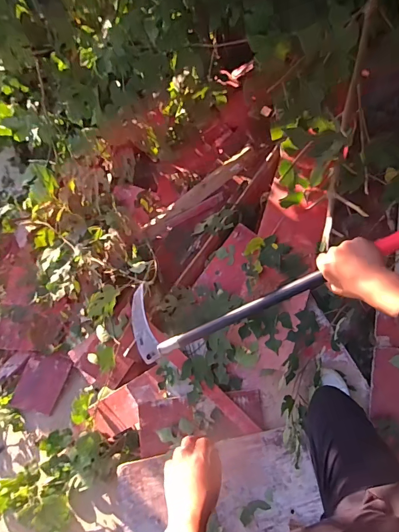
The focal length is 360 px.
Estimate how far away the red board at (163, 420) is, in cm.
139.1
